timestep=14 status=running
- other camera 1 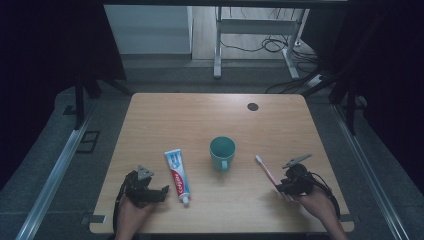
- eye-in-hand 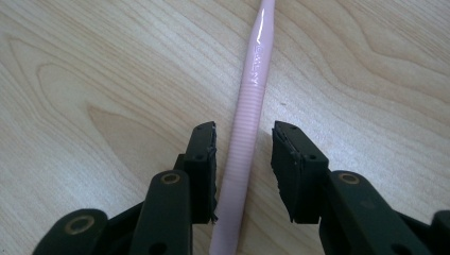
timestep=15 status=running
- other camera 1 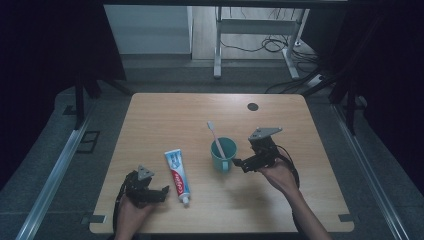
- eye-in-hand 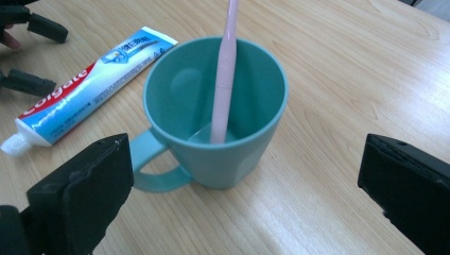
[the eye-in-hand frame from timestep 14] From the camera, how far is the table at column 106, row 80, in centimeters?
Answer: 13.3
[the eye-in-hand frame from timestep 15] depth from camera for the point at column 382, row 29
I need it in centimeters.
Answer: 31.5
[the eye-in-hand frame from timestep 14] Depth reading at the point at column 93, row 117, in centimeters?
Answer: 13.0
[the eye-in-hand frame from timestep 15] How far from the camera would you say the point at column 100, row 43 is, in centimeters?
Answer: 31.4
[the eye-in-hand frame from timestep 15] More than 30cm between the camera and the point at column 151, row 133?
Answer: nope
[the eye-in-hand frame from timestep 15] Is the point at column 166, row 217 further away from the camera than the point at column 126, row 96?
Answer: nope
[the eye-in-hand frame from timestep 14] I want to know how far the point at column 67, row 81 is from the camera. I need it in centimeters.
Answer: 13.4
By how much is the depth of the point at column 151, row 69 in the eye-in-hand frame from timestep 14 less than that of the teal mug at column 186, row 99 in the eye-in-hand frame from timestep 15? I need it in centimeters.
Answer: 6.0
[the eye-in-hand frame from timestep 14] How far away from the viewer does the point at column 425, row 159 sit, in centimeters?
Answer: 11.6
